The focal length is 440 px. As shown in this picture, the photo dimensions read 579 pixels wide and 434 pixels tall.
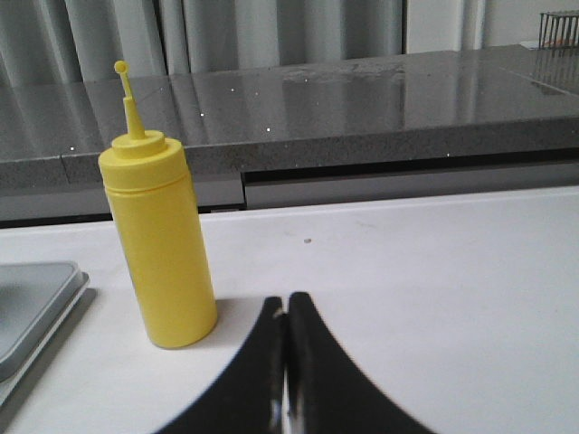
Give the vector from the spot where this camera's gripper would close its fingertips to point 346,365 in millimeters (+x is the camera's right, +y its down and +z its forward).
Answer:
(9, -3, -37)

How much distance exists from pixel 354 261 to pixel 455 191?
21.1 cm

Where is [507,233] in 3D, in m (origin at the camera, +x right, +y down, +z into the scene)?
(0.231, 0.029, 0.480)

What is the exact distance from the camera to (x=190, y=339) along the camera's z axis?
367mm

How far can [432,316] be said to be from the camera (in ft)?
1.229

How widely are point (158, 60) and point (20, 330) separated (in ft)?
2.760

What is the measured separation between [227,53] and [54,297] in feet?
2.735

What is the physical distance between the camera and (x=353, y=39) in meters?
1.052

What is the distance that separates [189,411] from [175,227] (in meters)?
0.271

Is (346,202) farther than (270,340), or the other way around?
(346,202)

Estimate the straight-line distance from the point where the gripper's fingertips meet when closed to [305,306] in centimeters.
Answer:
1.4

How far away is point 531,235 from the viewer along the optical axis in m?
0.473

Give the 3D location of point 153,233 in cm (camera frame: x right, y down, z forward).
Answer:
(-10.1, 1.9, 32.1)

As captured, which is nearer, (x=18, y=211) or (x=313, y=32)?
(x=18, y=211)

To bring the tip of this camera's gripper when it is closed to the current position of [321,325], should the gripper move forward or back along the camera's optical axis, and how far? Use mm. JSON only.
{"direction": "back", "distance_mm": 21}

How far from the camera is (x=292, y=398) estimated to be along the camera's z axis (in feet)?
0.316

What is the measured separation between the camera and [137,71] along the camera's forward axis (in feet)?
3.497

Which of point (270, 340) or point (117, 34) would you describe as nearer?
point (270, 340)

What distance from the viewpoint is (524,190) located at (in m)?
0.576

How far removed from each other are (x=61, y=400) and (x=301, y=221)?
310 mm

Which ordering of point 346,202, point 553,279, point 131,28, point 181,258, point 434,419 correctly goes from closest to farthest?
point 434,419 → point 181,258 → point 553,279 → point 346,202 → point 131,28

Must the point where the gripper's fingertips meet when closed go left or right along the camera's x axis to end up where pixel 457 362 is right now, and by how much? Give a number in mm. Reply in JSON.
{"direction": "right", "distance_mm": 120}

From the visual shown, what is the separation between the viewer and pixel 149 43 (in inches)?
40.68

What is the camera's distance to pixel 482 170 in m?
0.573

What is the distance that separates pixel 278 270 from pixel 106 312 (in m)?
0.168

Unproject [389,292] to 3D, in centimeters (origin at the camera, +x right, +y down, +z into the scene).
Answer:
(8.9, 7.9, 40.9)

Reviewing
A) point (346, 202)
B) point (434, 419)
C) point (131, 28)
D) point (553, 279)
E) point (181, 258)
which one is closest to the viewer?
point (434, 419)
